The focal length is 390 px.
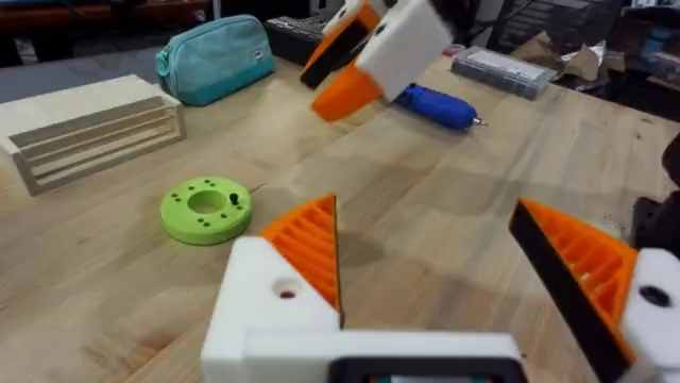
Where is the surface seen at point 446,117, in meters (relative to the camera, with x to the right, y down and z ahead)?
(0.174, -0.123, 0.613)

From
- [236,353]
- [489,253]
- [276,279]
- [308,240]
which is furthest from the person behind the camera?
[489,253]

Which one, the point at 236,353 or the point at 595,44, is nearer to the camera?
the point at 236,353

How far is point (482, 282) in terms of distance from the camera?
37.9 cm

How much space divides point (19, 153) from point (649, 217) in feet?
2.247

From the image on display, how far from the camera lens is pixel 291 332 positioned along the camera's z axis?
0.341 ft

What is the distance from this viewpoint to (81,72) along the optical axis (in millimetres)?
1278

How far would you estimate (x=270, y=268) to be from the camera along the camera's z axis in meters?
0.138

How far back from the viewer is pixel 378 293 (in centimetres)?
35.4

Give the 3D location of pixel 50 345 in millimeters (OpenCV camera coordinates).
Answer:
(-208, 109, 281)

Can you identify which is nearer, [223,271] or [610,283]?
[610,283]

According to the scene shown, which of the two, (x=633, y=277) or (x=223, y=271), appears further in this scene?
(x=223, y=271)

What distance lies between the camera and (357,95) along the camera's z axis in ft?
0.916

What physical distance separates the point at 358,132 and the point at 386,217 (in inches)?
7.63

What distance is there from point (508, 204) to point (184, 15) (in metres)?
1.434

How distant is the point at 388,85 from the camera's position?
0.897 feet

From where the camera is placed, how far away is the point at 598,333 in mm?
139

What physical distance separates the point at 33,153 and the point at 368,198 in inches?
13.97

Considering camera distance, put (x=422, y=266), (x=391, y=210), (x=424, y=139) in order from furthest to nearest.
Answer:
1. (x=424, y=139)
2. (x=391, y=210)
3. (x=422, y=266)

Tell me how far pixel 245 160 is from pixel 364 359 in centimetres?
42.6

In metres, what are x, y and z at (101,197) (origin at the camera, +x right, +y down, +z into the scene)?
(-0.250, 0.002, 0.410)

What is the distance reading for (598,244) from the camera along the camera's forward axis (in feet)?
0.527

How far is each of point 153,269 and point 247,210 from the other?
0.100 metres
